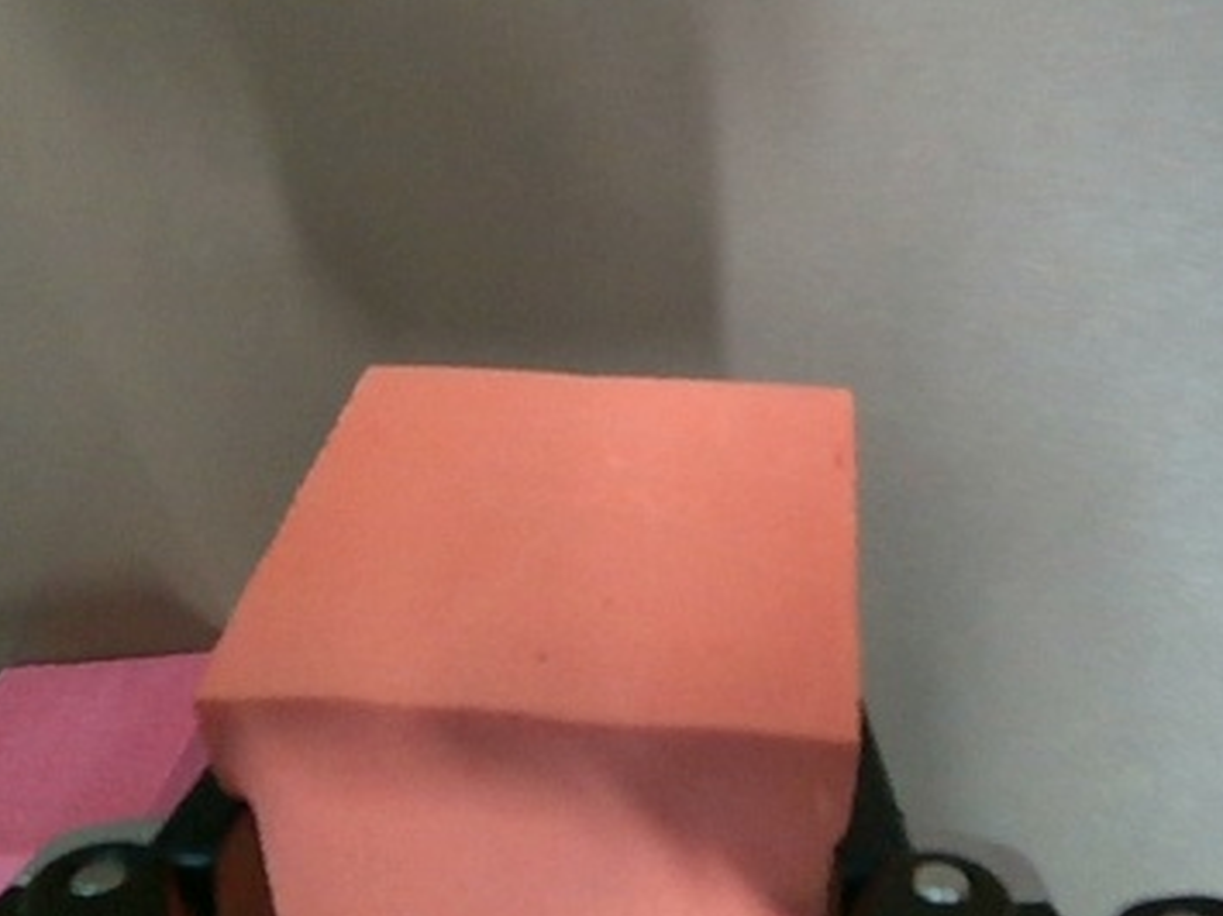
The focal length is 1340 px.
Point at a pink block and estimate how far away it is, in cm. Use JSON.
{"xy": [87, 745], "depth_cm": 26.9}
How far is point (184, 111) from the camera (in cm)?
24.6
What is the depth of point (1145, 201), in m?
0.228
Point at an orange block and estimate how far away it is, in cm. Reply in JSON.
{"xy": [532, 693], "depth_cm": 11.7}
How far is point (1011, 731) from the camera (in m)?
0.269
